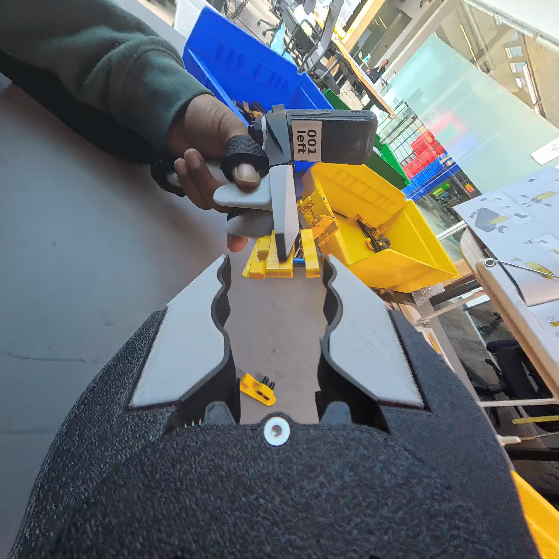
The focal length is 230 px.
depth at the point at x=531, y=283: 28 cm.
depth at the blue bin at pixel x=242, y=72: 43 cm.
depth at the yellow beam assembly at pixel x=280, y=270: 14 cm.
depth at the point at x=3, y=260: 15 cm.
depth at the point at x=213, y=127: 20 cm.
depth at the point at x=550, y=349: 26 cm.
